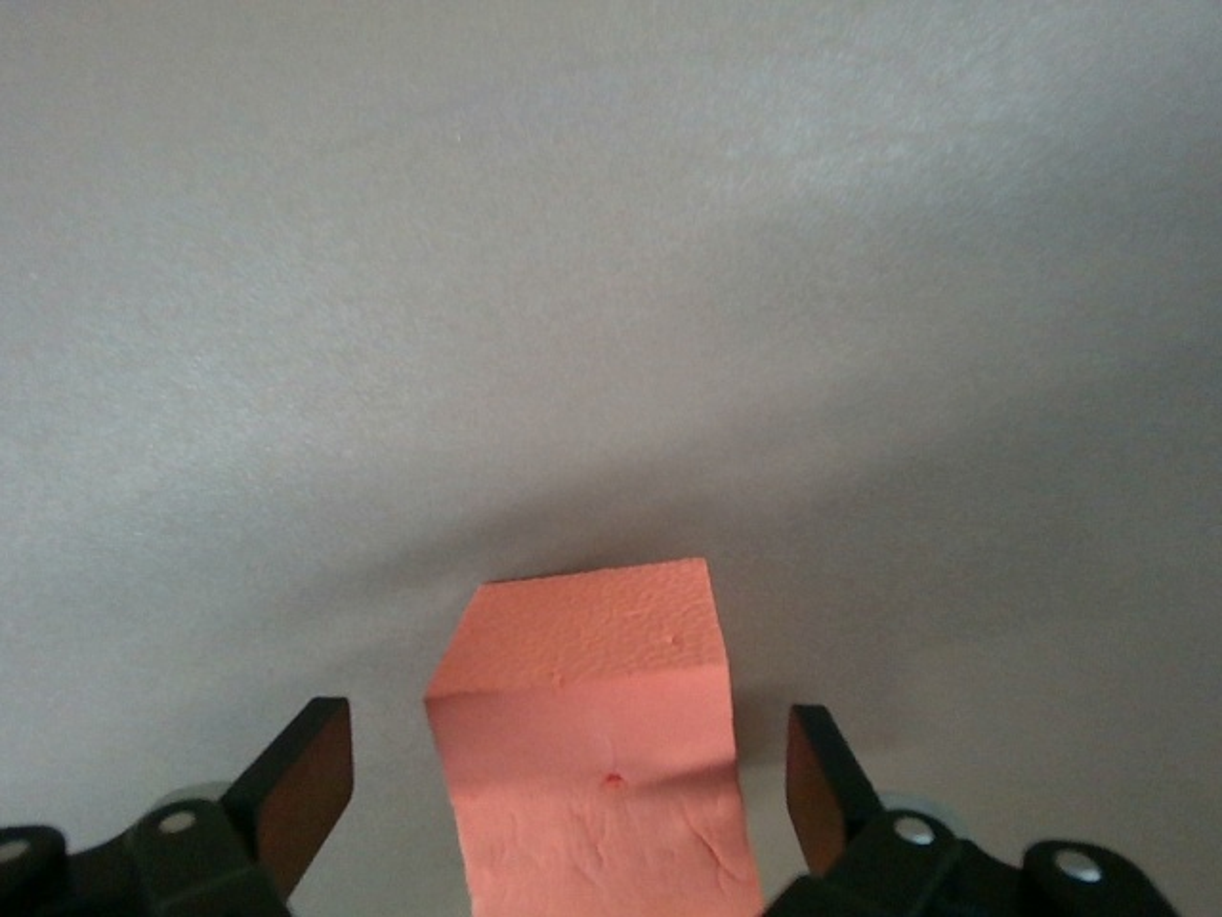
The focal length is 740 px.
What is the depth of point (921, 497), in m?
0.181
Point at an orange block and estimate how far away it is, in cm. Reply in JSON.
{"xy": [579, 696], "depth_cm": 13.3}
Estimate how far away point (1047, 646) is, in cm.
18.7
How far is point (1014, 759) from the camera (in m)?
0.194
